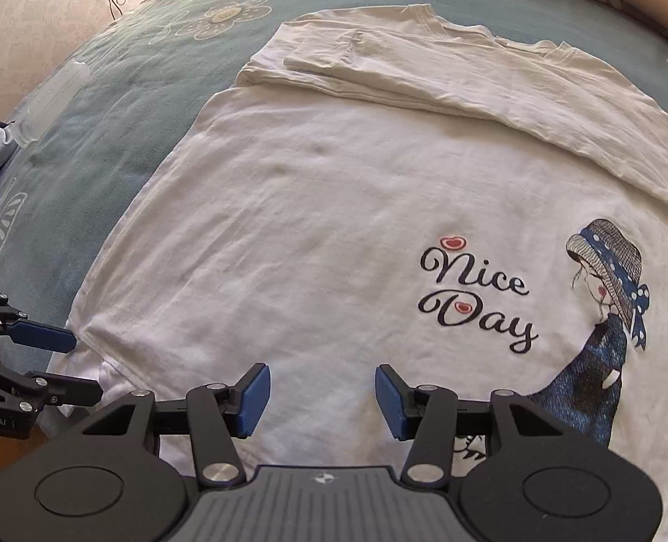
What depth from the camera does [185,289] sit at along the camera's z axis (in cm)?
20.4

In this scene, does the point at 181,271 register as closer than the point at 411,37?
Yes

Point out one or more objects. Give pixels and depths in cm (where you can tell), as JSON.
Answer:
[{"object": "sleeve", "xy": [453, 80], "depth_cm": 25.6}, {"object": "clear plastic bottle", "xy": [51, 103]}]

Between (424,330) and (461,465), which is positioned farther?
(424,330)

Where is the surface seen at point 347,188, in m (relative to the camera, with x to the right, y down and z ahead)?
(0.009, -0.053, 0.219)

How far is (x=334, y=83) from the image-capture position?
0.270 m

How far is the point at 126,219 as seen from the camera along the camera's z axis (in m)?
0.240

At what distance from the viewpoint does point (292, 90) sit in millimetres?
276

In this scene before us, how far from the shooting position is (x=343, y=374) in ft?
0.549

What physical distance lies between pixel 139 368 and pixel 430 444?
0.186 metres

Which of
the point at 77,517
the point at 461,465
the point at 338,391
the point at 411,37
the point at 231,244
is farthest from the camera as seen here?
the point at 411,37

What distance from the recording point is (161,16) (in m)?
0.531

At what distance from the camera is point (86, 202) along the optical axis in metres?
0.272

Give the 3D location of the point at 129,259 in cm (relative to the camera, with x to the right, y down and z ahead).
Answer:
(-14.9, -1.0, 22.2)

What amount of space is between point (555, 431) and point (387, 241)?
0.146 metres

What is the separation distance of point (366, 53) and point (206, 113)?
0.163 m

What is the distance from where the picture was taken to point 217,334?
18.7cm

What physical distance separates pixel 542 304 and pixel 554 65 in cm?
26.7
